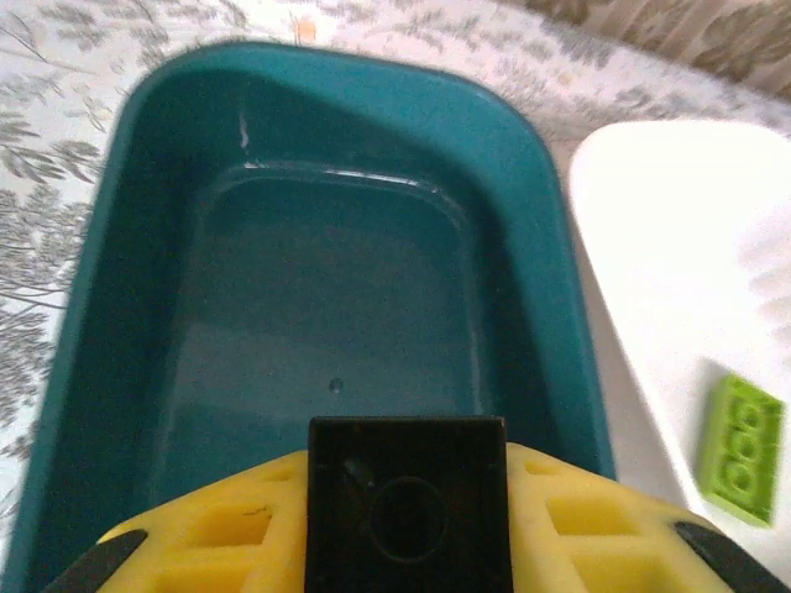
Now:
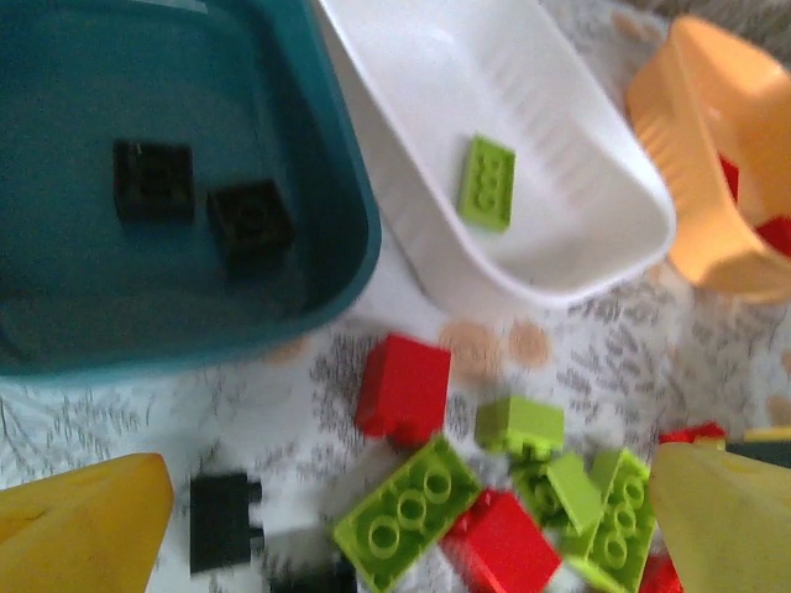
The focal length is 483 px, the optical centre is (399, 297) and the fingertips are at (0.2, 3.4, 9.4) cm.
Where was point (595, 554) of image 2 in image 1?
out of view
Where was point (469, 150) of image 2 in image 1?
[717, 392]
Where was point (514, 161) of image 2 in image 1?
[781, 417]
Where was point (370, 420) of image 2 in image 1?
out of view
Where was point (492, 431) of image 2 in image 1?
out of view
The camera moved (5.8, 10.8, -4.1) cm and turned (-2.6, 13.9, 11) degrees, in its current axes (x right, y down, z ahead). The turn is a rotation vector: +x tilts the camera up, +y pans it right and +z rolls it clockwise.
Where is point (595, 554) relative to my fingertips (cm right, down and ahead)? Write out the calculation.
In image 1: out of view, so can't triangulate
Estimated depth ≈ 22.8 cm
Right of the camera ≈ 9.3 cm
Down from the camera ≈ 12.3 cm
Offset = (right, down, depth) - fingertips = (9.3, 12.3, 22.8) - (0.2, 3.4, 9.4) = (9.1, 8.9, 13.4) cm
Is that point where the fingertips would close? no
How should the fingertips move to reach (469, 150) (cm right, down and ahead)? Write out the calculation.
In image 1: (717, 392)
Lens distortion: small
With the camera's turn undone = (717, 392) rotated by (2.6, -13.9, -11) degrees = (577, 315)
Parallax in y = 315 - 150 = 165 px
Pixels from centre = 315 - 297 = 18 px
Depth = (focal length · move down - pixels from centre · move ahead) / parallax = (483 · 10.8 - 18 · (-4.1)) / 165 = (5216.4 - (-73.8)) / 165 = 5290.2 / 165 = 32.1 cm
Right of the camera = (x - centre x) · depth / focal length = (469 - 399) · 32.1 / 483 = 4.7 cm
Down from the camera = (y - centre y) · depth / focal length = (150 - 297) · 32.1 / 483 = -9.8 cm
Offset = (right, down, depth) - fingertips = (4.7, -9.8, 32.1) - (0.2, 3.4, 9.4) = (4.5, -13.2, 22.7) cm
Is that point where the fingertips would close? no
